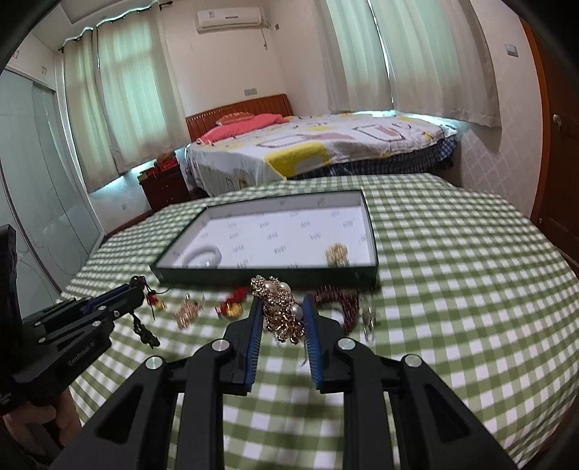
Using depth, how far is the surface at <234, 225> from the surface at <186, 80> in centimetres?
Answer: 260.3 cm.
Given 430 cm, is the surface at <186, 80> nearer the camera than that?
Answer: Yes.
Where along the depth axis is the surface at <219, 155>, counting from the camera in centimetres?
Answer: 100.1 cm.
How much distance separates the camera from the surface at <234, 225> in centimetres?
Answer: 43.1 cm.
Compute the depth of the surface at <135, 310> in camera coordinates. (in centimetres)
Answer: 28.3 cm.
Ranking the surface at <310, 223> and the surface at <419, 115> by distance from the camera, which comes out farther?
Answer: The surface at <419, 115>.
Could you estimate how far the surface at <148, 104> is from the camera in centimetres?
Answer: 171.0 cm.
